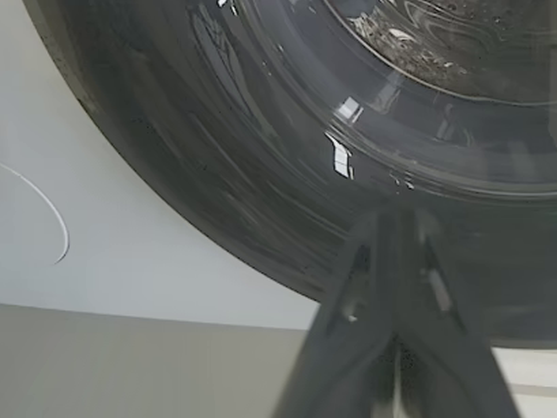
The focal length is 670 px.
depth from camera for pixel 181,104
1) 341mm
2) 48mm
3) 177mm
4) 92mm
1) 341mm
What's the camera depth reading for pixel 21,366?
1) 648mm
2) 1262mm
1) 648mm
What's the camera depth reading for pixel 151,34?
1) 501mm
2) 782mm
3) 321mm
3) 321mm
